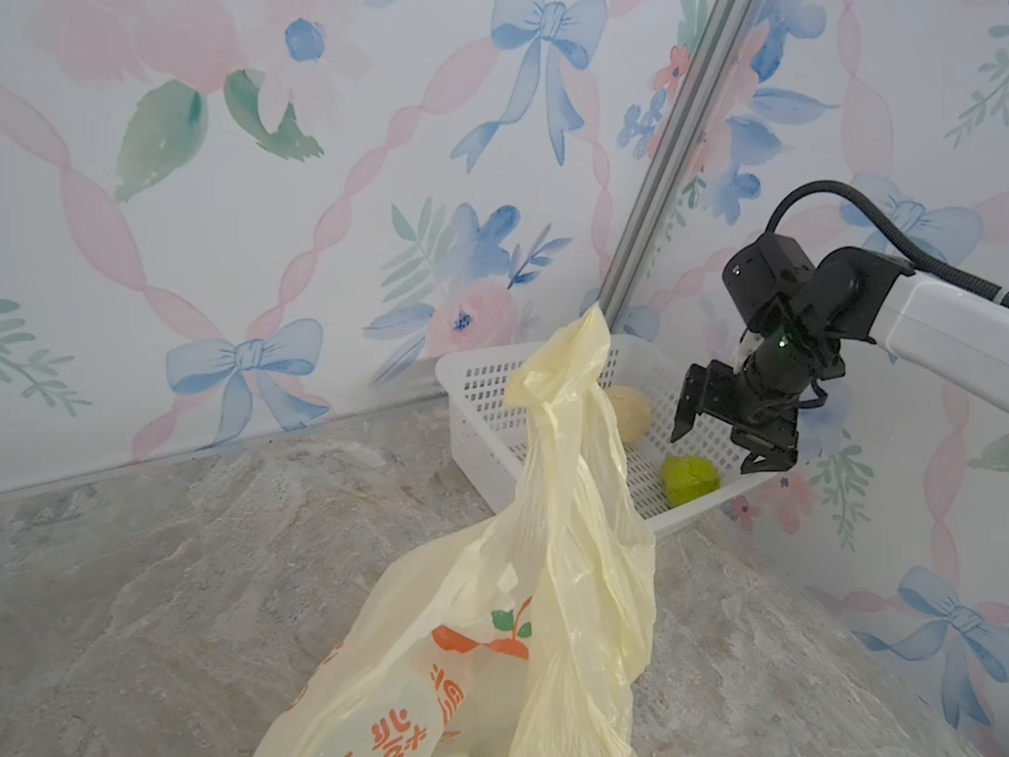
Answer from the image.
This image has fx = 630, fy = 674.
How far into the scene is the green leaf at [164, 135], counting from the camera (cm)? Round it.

45 centimeters.

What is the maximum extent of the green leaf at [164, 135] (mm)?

83 millimeters.

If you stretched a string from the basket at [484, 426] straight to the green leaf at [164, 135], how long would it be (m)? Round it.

0.32 meters.

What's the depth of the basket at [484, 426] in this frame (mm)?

611 millimeters.

